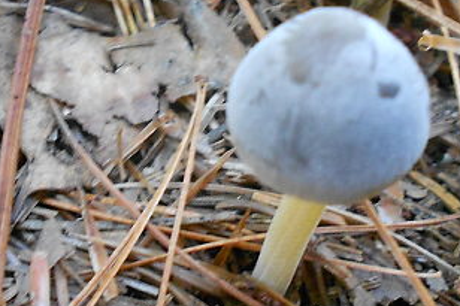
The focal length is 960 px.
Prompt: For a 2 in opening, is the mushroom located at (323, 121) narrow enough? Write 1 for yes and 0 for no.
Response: 1

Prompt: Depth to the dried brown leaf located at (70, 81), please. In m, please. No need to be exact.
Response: Around 0.16 m.

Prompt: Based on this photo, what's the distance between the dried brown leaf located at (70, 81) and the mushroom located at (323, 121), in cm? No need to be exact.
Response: About 6 cm, straight-line.

